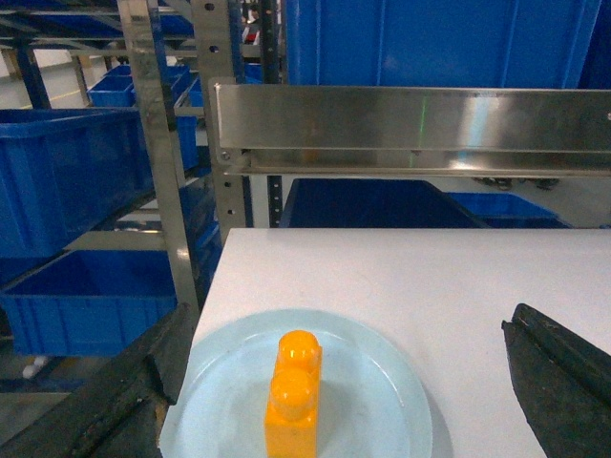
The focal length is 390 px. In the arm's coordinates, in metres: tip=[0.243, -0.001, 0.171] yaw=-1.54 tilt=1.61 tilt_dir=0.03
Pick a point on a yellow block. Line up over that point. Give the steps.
Yellow block: pixel (294, 395)
Spot straight below the gripper: below the picture
Offset right in the picture ≈ -0.018 m
Offset up in the picture ≈ 0.072 m
Picture right, in the arm's axes = (cos(yaw), sin(yaw)) = (cos(-1.54), sin(-1.54)) = (0.031, -1.000)
Picture up, in the arm's axes = (-sin(yaw), cos(yaw)) = (1.000, 0.031)
Move = offset right × picture right + offset up × picture up = -0.018 × (0.031, -1.000) + 0.072 × (1.000, 0.031) = (0.071, 0.020) m
New position = tip + move = (0.243, -0.001) + (0.071, 0.020) = (0.314, 0.019) m
Distance to move = √(0.071² + 0.020²) = 0.074 m
Lined up to begin with (within 0.02 m)? 0.074 ≥ 0.02, so no
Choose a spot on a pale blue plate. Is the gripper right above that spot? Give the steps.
Pale blue plate: pixel (382, 383)
Spot straight below the gripper: below the picture
Offset right in the picture ≈ 0.044 m
Offset up in the picture ≈ 0.120 m
Picture right, in the arm's axes = (cos(yaw), sin(yaw)) = (cos(-1.54), sin(-1.54)) = (0.031, -1.000)
Picture up, in the arm's axes = (-sin(yaw), cos(yaw)) = (1.000, 0.031)
Move = offset right × picture right + offset up × picture up = 0.044 × (0.031, -1.000) + 0.120 × (1.000, 0.031) = (0.121, -0.040) m
New position = tip + move = (0.243, -0.001) + (0.121, -0.040) = (0.364, -0.041) m
Distance to move = √(0.121² + (-0.040)²) = 0.127 m
Lined up (within 0.02 m)? 0.127 ≥ 0.02, so no
